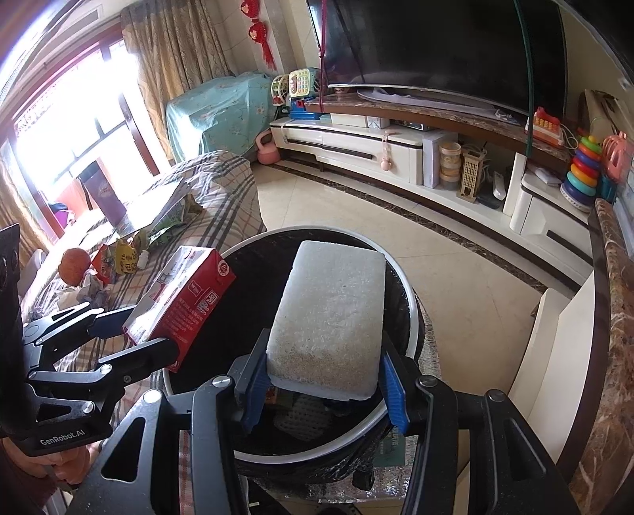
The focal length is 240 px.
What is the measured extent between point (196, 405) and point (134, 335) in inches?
3.88

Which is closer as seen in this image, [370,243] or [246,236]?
[370,243]

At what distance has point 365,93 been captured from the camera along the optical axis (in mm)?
994

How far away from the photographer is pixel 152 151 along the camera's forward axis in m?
1.846

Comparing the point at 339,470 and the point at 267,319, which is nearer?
the point at 339,470

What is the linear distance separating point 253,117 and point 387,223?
4.071 ft

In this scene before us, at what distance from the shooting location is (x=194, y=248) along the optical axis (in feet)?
0.519

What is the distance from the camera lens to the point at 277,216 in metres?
1.199

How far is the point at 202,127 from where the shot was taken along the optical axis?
4.372 ft

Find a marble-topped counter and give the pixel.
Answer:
(614, 317)

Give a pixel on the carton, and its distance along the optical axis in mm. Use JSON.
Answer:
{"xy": [186, 305], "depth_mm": 136}

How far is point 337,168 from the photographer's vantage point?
51.61 inches

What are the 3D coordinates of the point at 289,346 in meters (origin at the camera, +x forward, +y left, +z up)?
(0.098, 0.014, -0.031)

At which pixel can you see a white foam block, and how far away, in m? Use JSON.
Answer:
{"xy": [333, 317], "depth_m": 0.106}

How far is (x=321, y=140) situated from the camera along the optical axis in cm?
121.3

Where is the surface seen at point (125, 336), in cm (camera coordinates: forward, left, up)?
(21.6, 23.6, -7.7)

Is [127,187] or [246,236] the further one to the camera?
[127,187]

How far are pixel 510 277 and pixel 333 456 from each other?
88.5cm

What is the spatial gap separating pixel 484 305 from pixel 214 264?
2.555 feet

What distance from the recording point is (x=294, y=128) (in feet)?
4.316
